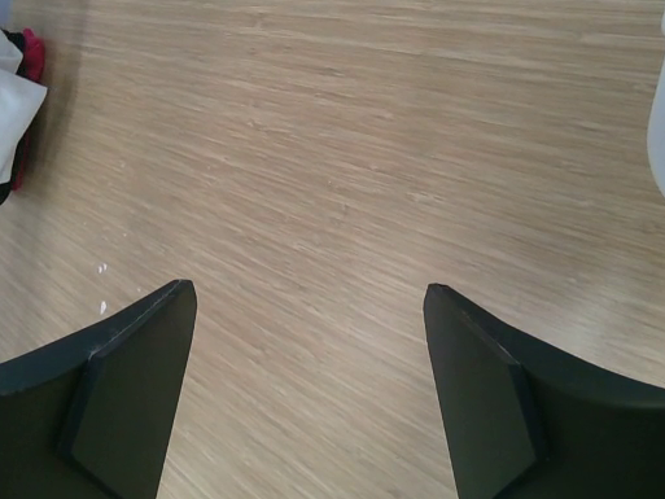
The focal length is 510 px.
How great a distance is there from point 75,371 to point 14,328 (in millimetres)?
710

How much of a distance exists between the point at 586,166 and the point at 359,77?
15.8cm

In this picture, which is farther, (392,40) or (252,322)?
(252,322)

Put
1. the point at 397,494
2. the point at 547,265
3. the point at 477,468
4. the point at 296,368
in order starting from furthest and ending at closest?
1. the point at 296,368
2. the point at 397,494
3. the point at 547,265
4. the point at 477,468

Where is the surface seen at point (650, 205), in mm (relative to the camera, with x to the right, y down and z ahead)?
(157, -22, 254)

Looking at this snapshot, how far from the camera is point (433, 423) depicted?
32.5 centimetres

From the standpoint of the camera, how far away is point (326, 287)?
14.57 inches

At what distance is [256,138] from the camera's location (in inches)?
15.94

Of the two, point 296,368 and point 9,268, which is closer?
point 296,368

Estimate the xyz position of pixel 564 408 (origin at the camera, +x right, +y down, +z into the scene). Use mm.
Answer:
(31, 21, 69)

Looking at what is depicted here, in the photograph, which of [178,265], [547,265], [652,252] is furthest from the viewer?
[178,265]

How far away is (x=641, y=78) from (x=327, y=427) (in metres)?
0.292

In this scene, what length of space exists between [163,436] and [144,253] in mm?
402

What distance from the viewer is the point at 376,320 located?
346mm

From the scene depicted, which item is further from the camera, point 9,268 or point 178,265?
point 9,268

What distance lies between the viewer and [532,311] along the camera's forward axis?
0.288 metres

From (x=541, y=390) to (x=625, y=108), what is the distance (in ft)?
0.775

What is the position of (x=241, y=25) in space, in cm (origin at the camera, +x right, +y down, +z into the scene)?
(-7.5, -18.6, 41.1)

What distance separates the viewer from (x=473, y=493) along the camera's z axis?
10.7 centimetres

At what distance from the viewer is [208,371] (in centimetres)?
44.6

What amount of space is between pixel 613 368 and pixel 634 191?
9.1cm

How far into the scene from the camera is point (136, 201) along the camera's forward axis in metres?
0.502

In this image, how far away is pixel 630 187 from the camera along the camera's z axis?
25.9 cm
